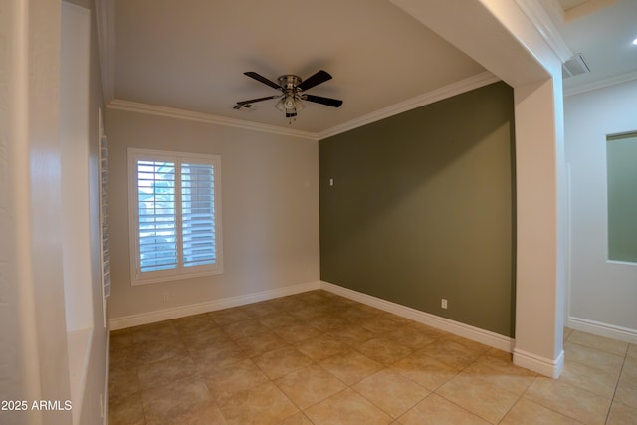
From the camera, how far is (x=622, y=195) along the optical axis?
290cm

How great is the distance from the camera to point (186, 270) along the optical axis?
3.79m

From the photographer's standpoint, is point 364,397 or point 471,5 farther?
point 364,397

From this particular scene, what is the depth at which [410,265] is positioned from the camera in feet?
11.9

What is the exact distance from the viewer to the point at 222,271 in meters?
4.08

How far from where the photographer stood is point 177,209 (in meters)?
3.70

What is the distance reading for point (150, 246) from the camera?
3545 mm

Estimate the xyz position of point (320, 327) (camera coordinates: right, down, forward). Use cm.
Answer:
(3, 143, 342)

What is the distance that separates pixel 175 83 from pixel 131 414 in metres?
3.01

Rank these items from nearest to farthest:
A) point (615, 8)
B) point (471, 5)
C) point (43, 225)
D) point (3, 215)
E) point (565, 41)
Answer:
point (3, 215)
point (43, 225)
point (471, 5)
point (615, 8)
point (565, 41)

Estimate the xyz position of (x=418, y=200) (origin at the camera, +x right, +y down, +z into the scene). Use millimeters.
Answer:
(1280, -153, 3521)

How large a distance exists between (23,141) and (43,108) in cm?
9

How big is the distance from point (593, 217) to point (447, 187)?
158cm

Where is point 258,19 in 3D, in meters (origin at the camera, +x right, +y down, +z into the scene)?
(-0.44, -1.40, 2.00)

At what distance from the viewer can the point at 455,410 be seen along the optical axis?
78.7 inches

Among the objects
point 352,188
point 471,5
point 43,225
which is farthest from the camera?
point 352,188

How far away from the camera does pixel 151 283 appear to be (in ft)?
11.8

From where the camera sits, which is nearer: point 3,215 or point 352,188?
point 3,215

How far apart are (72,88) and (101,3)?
91 cm

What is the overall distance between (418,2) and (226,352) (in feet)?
10.7

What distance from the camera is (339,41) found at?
2.26 meters

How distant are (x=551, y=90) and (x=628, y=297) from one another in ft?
7.65

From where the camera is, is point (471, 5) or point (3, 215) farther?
point (471, 5)
